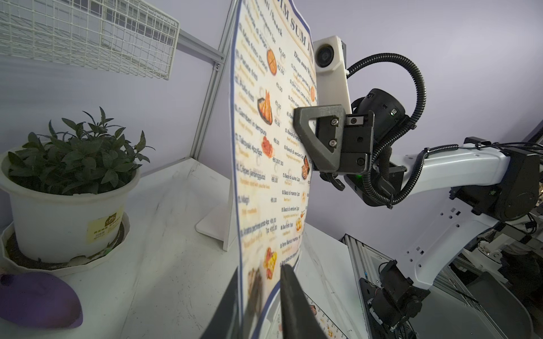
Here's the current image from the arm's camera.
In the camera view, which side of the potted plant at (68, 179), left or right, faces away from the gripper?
left
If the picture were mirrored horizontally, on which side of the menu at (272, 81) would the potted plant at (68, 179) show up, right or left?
right
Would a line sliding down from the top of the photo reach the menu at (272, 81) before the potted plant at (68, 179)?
yes
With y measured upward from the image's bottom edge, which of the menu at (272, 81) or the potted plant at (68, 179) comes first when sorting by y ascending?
the potted plant
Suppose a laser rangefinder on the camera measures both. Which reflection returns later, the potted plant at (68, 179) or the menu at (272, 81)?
the potted plant
